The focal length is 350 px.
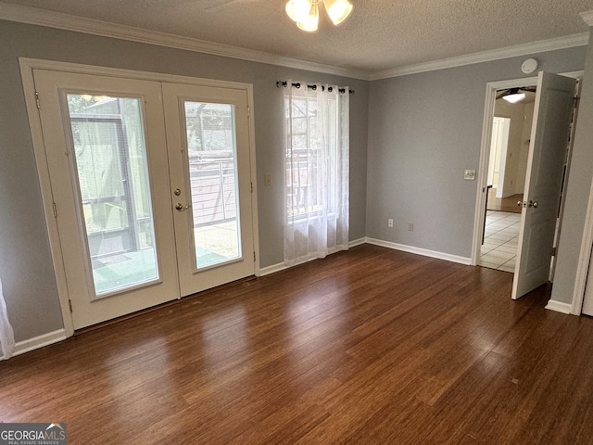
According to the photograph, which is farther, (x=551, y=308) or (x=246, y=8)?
(x=551, y=308)

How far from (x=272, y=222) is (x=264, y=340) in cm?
163

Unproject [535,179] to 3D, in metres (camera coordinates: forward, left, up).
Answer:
(3.06, -2.09, 0.38)

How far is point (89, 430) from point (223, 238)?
206 cm

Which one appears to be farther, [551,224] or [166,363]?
[551,224]

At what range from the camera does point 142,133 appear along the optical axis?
291 cm

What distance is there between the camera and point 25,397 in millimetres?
2100

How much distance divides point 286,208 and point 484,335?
234 cm

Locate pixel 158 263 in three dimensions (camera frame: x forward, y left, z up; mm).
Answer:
(3189, 1259, -377)

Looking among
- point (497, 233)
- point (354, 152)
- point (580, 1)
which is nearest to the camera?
point (580, 1)

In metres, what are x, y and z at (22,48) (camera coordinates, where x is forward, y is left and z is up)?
(2.34, 1.84, 1.17)

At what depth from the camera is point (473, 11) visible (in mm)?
2508

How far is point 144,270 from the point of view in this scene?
10.3 feet

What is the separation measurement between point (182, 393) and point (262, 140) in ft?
8.37

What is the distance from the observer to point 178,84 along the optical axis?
10.1 ft

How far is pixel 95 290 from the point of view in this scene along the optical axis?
2.87m

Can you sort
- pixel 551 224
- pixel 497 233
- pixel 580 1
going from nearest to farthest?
pixel 580 1
pixel 551 224
pixel 497 233

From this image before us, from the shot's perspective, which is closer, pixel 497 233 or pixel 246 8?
pixel 246 8

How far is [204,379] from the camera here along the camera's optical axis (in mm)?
2238

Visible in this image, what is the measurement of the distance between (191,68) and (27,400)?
2.75 metres

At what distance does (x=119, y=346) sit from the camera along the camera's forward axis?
2.63 meters

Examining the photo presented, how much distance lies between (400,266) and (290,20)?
296 centimetres

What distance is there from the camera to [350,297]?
3443 millimetres
